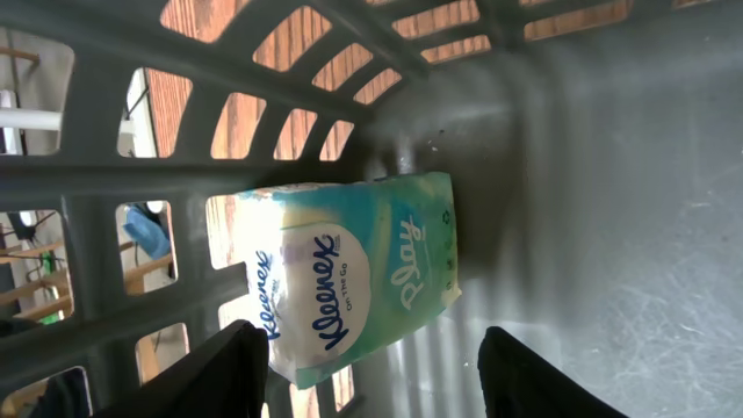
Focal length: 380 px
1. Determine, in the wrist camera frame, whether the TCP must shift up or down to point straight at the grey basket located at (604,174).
up
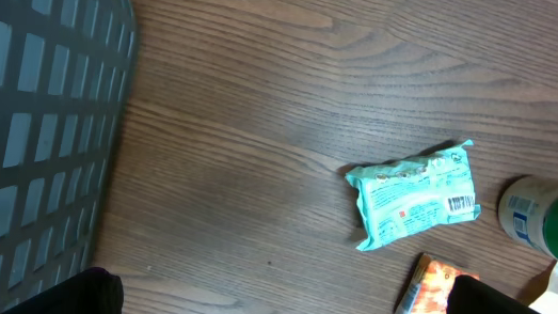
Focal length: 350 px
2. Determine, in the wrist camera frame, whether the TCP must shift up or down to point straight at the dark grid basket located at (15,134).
up
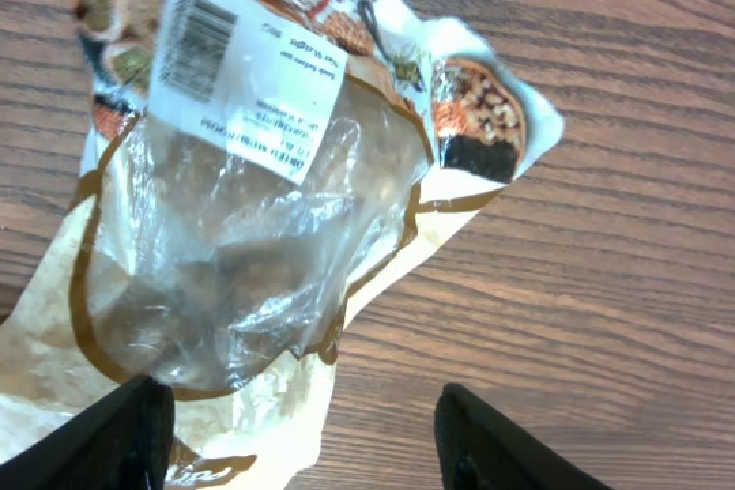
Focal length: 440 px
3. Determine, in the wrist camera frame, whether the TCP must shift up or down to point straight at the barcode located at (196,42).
up
